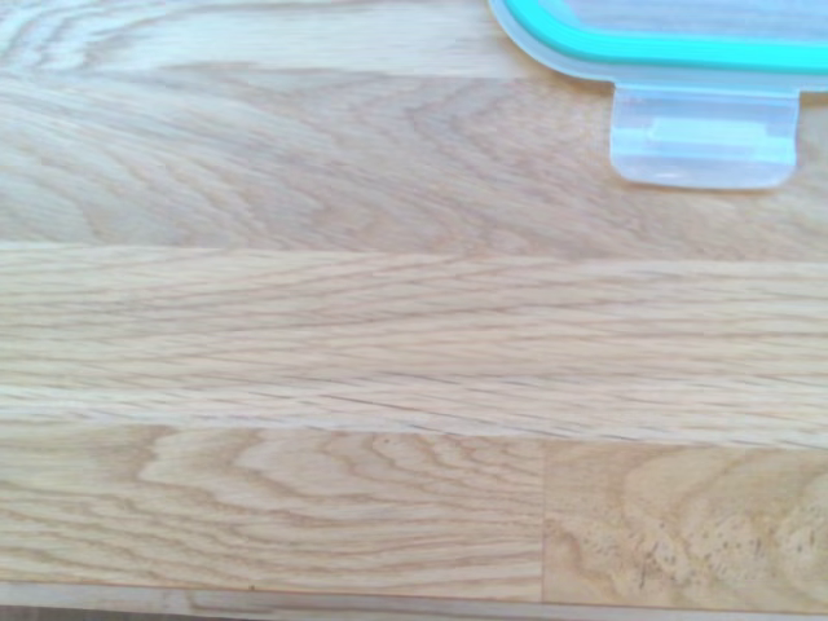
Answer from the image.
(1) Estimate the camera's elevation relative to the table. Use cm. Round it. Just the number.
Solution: 22
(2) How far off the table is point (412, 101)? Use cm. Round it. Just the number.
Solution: 0
